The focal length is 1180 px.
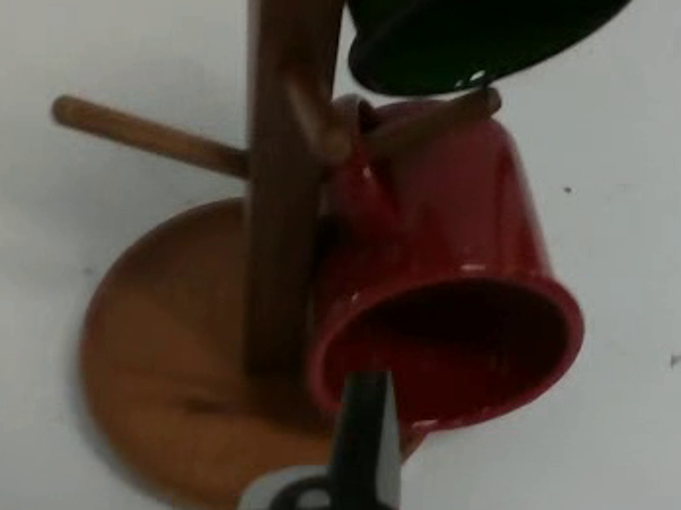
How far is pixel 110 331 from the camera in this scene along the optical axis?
486 millimetres

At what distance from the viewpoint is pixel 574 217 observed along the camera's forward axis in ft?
1.841

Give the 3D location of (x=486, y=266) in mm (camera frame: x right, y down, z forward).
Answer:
(47, 4, 382)

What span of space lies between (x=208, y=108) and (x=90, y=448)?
18.2 centimetres

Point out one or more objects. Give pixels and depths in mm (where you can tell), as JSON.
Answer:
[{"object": "wooden mug tree", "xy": [298, 69], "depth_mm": 320}, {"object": "red mug", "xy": [445, 288]}]

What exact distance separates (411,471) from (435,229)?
13.3 centimetres

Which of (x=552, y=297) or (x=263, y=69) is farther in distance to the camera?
(x=552, y=297)

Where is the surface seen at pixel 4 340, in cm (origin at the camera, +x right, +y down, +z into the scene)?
(-13.6, 3.5, 50.1)

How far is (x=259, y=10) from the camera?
1.014 ft

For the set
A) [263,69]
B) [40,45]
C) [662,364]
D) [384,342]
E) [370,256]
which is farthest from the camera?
[40,45]

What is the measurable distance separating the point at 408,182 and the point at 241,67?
0.216 meters

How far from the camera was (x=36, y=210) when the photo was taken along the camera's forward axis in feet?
1.765

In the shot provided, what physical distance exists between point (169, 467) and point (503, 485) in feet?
0.440

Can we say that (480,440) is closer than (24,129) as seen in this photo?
Yes

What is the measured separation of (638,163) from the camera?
1.912 feet

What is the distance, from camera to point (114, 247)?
53.0 centimetres

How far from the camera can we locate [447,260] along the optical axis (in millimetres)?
382

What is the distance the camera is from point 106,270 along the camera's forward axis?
0.523 meters
